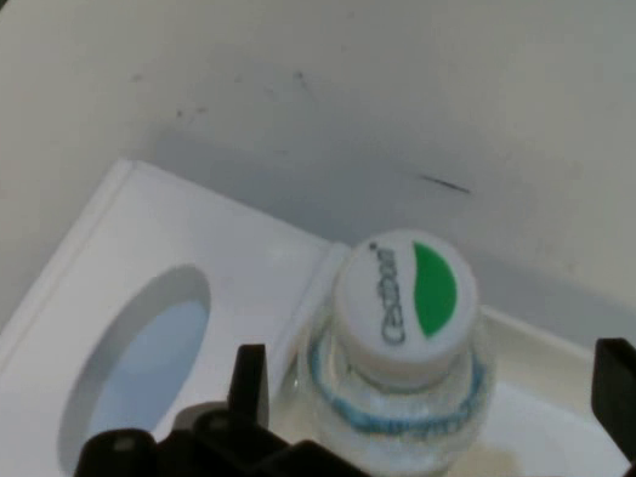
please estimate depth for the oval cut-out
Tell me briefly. Looking through the camera, the oval cut-out is about 356 millimetres away.
